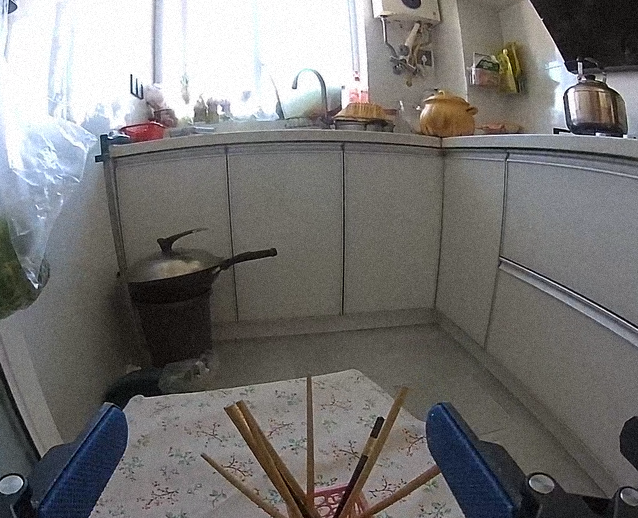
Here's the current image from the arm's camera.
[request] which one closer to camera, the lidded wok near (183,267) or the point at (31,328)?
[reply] The point at (31,328).
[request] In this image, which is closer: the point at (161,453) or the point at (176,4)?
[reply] The point at (161,453).
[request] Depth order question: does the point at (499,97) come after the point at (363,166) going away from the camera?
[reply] Yes.
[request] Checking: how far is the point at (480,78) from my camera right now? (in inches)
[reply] 56.9 in.
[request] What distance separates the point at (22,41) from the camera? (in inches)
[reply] 20.1 in.
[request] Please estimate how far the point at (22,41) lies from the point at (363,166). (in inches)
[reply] 44.3 in.
